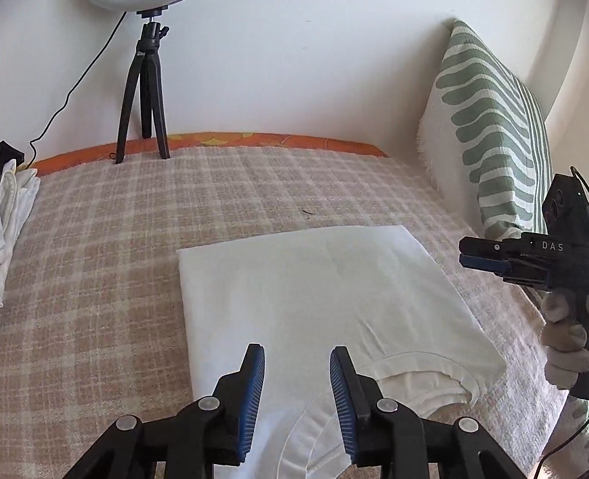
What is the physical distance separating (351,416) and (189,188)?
11.68 inches

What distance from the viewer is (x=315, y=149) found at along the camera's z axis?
18.93 inches

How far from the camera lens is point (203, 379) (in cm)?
13.9

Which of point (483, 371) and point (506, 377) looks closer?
point (483, 371)

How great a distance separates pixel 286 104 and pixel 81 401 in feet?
1.72

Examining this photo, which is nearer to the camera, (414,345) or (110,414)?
(110,414)

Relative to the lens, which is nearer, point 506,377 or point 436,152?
point 506,377

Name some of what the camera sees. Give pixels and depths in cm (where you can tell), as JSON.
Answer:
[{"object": "white t-shirt", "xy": [313, 300], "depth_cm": 20.5}, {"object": "checked bed cover", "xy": [110, 247], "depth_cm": 21.5}, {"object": "green-patterned pillow", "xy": [491, 134], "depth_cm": 40.7}, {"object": "black tripod", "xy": [146, 99]}]

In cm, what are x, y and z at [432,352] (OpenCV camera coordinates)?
(11.1, 8.7, 18.7)

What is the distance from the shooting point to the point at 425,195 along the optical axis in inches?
18.47

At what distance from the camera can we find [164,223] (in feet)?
0.83

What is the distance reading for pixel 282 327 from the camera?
18.4 cm

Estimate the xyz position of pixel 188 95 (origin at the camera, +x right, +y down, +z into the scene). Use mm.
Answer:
(-172, -246, 394)

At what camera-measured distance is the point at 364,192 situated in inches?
15.79

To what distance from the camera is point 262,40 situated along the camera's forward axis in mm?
371

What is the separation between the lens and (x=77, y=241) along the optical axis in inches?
8.27

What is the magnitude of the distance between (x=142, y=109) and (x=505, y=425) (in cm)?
61.8

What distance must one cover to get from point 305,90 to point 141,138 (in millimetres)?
306
